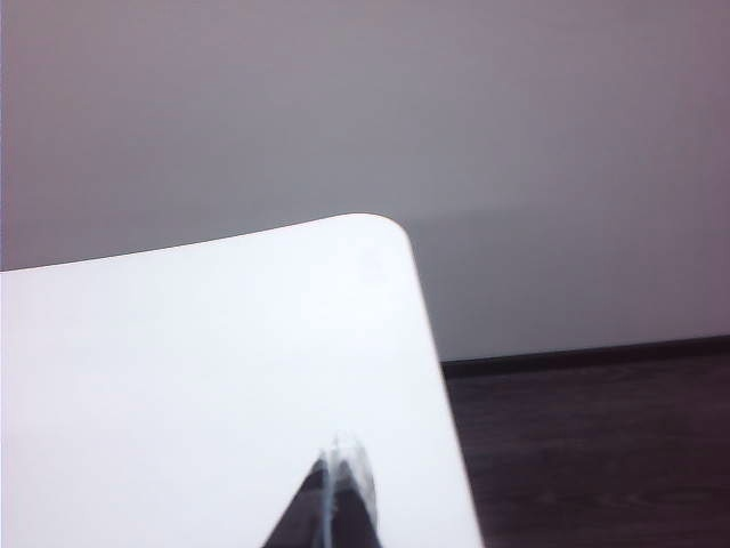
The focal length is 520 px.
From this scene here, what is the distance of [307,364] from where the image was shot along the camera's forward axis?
35.2 cm

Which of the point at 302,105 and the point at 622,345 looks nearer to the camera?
the point at 302,105

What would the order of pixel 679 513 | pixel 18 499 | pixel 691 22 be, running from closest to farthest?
pixel 18 499
pixel 691 22
pixel 679 513

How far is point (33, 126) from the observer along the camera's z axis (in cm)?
71.3

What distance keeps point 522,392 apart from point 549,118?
0.660 meters

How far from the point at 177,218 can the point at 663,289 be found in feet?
2.916

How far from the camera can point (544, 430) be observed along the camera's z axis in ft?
3.635

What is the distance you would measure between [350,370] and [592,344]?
3.000 ft

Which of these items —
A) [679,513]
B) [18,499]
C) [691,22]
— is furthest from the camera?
[679,513]

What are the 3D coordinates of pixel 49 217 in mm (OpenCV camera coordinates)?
(-502, -86, 813)

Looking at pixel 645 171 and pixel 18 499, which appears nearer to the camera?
pixel 18 499

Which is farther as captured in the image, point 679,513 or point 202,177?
point 679,513

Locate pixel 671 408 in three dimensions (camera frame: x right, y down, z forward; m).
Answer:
(0.643, 0.291, 1.118)

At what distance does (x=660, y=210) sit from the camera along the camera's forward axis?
86.2 centimetres

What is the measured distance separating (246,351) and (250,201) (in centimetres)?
48.9

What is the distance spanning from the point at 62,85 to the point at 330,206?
39.3 centimetres

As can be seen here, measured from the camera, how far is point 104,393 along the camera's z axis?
349 millimetres

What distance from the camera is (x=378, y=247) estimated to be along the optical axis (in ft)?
1.445

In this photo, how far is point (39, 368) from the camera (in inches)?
14.61

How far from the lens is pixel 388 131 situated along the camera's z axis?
74.7 centimetres

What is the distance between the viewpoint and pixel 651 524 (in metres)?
0.963

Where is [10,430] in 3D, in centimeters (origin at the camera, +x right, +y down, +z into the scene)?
(-23.1, 10.2, 33.3)

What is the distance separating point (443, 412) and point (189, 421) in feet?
0.517
